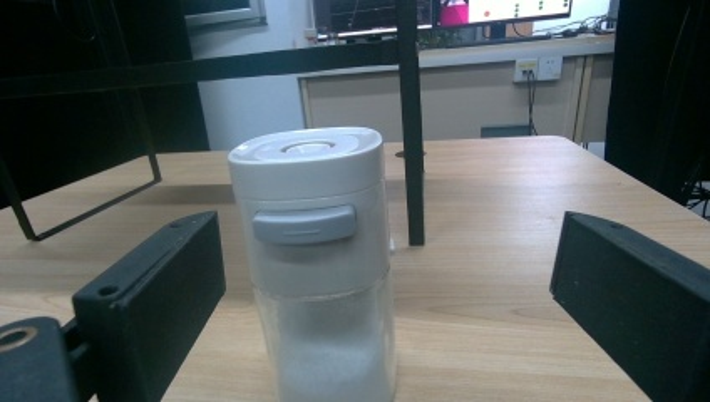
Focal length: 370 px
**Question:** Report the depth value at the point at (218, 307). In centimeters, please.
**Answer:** 24 centimeters.

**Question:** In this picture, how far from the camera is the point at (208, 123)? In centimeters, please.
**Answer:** 181 centimeters.

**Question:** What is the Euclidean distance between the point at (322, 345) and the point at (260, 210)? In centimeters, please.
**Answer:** 6 centimeters.

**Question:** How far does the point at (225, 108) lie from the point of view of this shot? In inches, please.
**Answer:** 70 inches.

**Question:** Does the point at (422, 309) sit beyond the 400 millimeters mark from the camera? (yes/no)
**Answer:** No.

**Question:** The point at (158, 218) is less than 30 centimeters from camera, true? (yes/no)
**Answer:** No.

